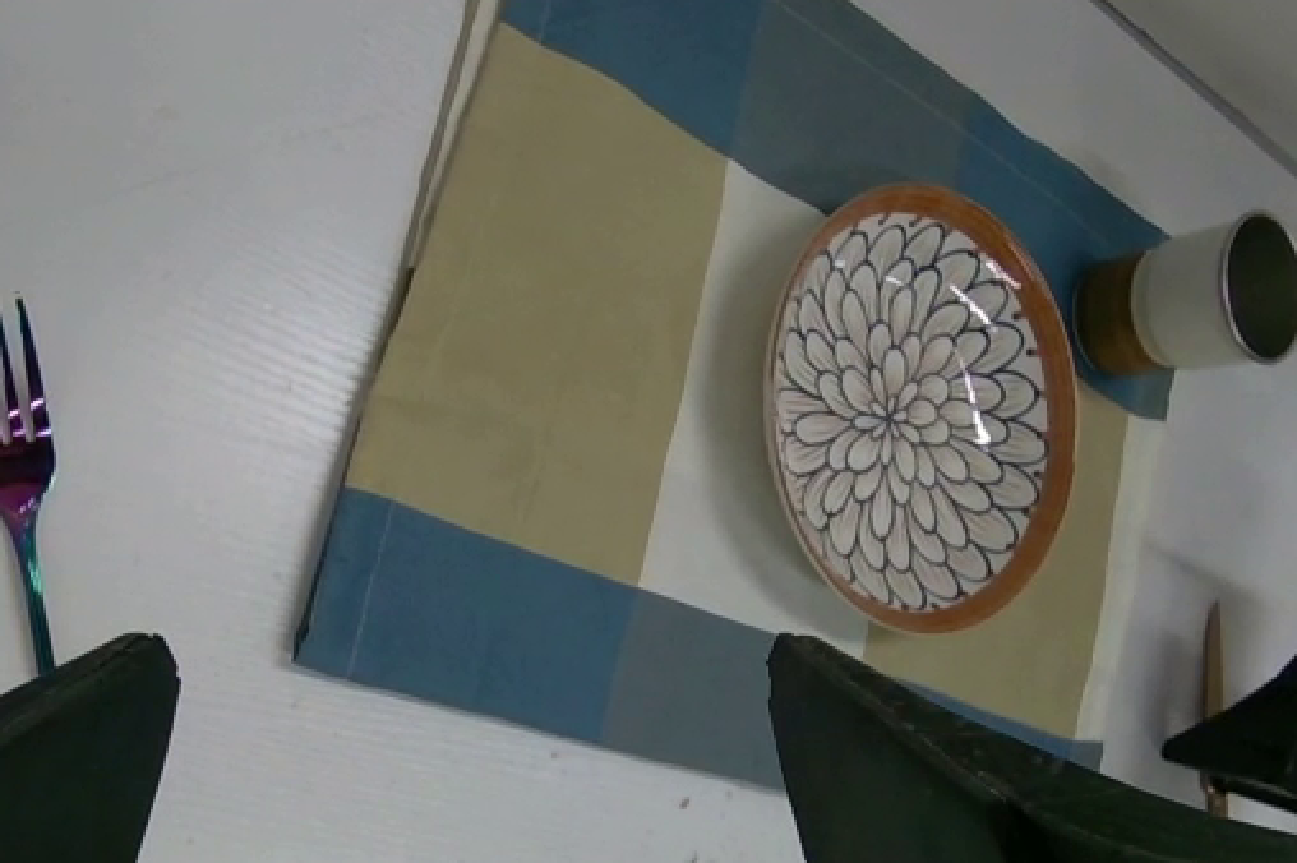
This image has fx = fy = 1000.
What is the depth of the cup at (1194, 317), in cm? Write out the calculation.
Actual span ≈ 6.8 cm
Edge pixels: (1169, 240), (1211, 366)
Span in pixels = √((1211 - 1169)² + (366 - 240)²) = 133 px
Depth = focal length · actual span / span in pixels = 1000 · 6.8 / 133 = 51.1 cm
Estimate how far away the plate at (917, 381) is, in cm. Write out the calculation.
Actual span ≈ 20.4 cm
Edge pixels: (920, 187), (920, 631)
Span in pixels = 631 - 187 = 444 px
Depth = focal length · actual span / span in pixels = 1000 · 20.4 / 444 = 45.9 cm
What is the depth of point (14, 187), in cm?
31.4
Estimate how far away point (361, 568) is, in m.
0.362
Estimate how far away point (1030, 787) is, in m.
0.086
